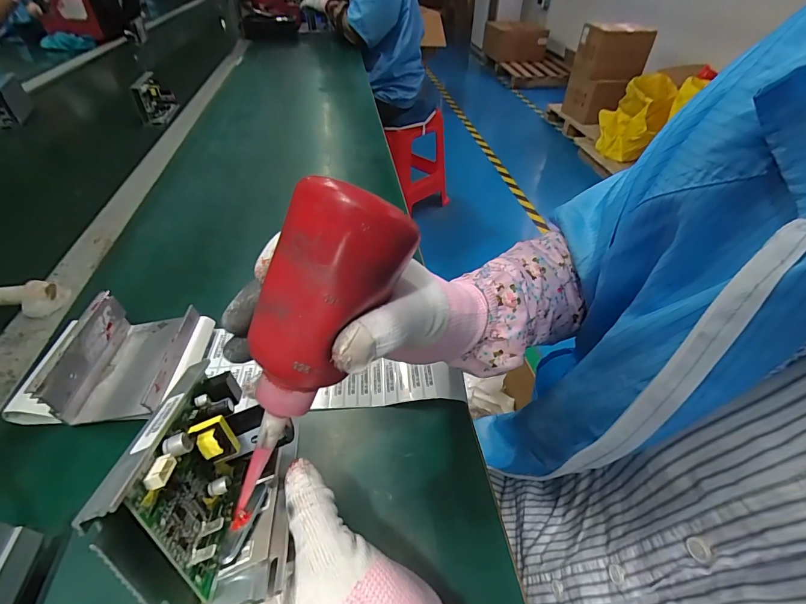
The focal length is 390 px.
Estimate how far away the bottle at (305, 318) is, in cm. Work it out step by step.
Edges: (392, 204), (231, 527)
Real size ≈ 17.9 cm
Size in pixels = √((392 - 231)² + (527 - 204)²) = 361 px
Depth = focal length · real size / size in pixels = 390 · 17.9 / 361 = 19.3 cm
